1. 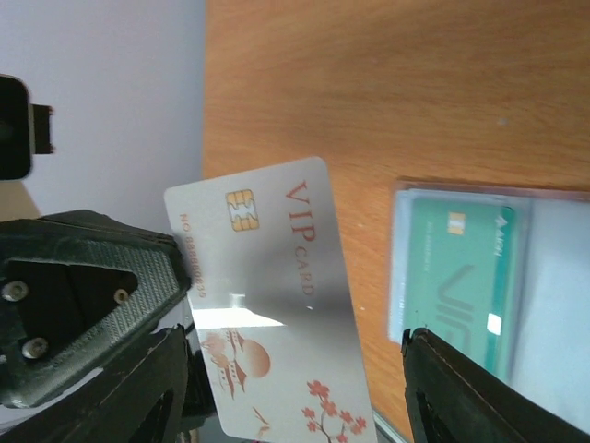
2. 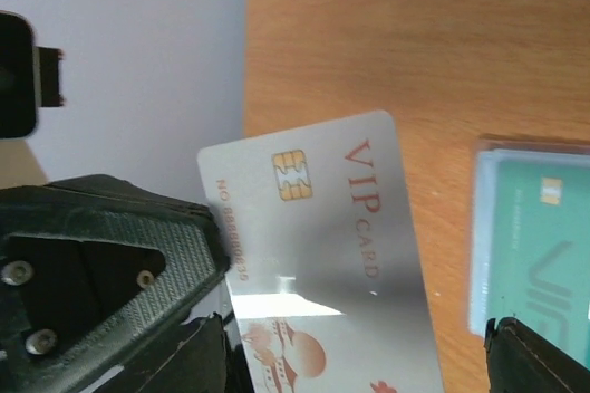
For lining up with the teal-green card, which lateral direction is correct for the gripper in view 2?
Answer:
right
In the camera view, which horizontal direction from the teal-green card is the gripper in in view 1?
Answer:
left
